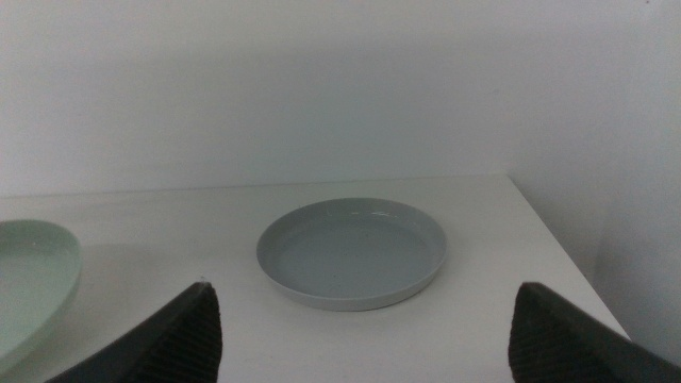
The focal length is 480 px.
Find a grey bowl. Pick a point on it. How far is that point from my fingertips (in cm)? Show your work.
Where the fingertips would meet: at (367, 318), depth: about 11.9 cm
Grey bowl: at (351, 253), depth: about 48.6 cm
Forward = object depth - fingertip depth = 48.6 - 11.9 = 36.7 cm
Right of the fingertips: about 0.4 cm
Down from the fingertips: about 3.2 cm
Distance = sqrt(forward^2 + right^2 + down^2) = sqrt(36.7^2 + 0.4^2 + 3.2^2) = 36.8 cm
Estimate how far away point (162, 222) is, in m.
0.574
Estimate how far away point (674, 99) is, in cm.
51.6
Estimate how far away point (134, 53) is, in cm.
58.7
